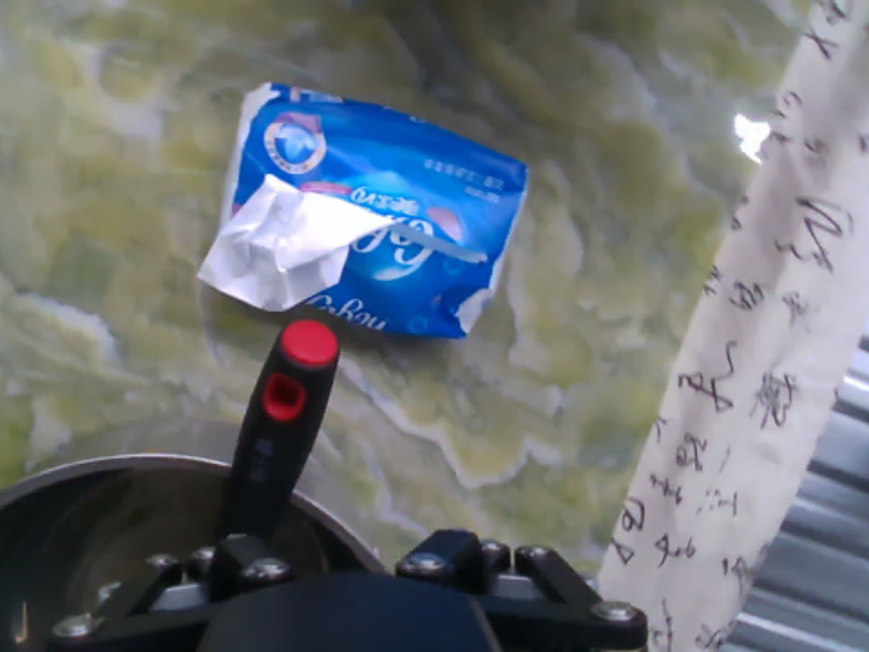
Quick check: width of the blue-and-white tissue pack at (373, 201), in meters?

0.141 m

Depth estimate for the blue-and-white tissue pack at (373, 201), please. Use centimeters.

40.2 cm

